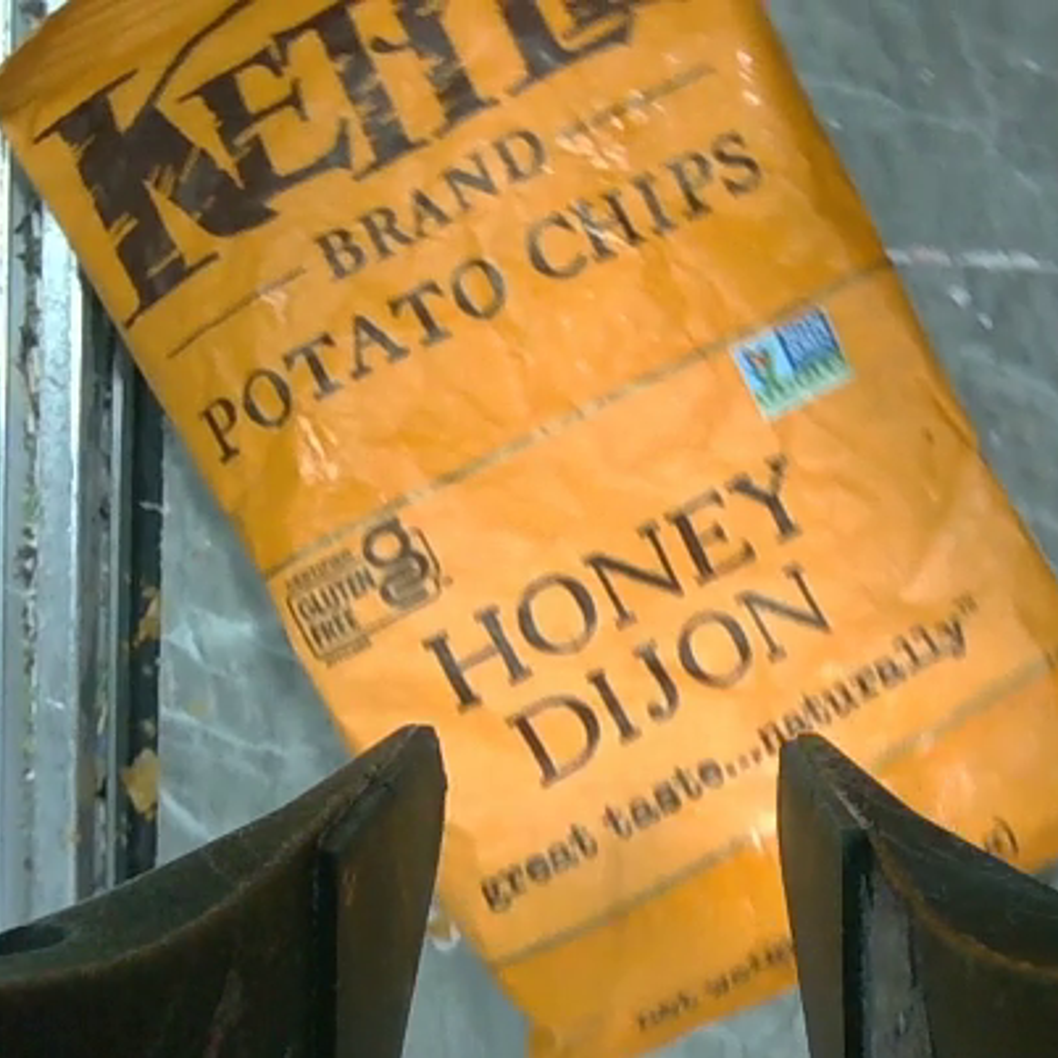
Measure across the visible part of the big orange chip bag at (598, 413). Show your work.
Actual size ≈ 15.4 cm
Opposite edges: (273, 594), (885, 255)
Apparent size = √((885 - 273)² + (594 - 255)²) = 700 px
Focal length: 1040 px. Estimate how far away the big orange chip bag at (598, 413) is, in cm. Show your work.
Distance = focal length × actual size / apparent size = 1040 × 15.4 / 700 = 22.9 cm
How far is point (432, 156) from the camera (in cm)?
22.3
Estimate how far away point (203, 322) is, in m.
0.226
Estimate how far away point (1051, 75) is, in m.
0.252
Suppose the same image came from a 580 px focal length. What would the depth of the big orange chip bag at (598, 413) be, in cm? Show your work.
Distance = focal length × actual size / apparent size = 580 × 15.4 / 700 = 12.8 cm
